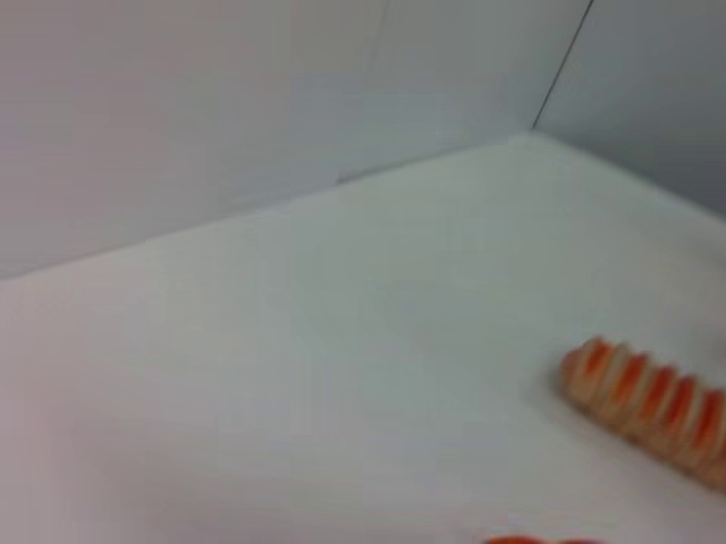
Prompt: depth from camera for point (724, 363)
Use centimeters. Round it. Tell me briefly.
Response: The picture puts point (724, 363) at a depth of 51cm.

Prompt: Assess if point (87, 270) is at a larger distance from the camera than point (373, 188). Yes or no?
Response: no

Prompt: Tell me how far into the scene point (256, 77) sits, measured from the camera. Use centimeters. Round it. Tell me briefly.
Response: The distance from the camera to point (256, 77) is 44cm.

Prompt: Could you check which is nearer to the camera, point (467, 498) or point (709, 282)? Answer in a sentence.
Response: Comparing point (467, 498) and point (709, 282), the smaller distance from the camera belongs to point (467, 498).

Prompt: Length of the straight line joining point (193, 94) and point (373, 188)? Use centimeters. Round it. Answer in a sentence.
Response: The vector from point (193, 94) to point (373, 188) has a length of 22cm.

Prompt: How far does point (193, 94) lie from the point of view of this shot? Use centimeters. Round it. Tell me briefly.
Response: Point (193, 94) sits 41cm from the camera.

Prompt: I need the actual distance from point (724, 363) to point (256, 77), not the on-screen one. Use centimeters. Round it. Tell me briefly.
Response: Point (724, 363) and point (256, 77) sit about 39cm from each other.

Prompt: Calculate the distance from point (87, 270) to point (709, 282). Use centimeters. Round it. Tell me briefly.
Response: A string stretched from point (87, 270) to point (709, 282) would measure 52cm.

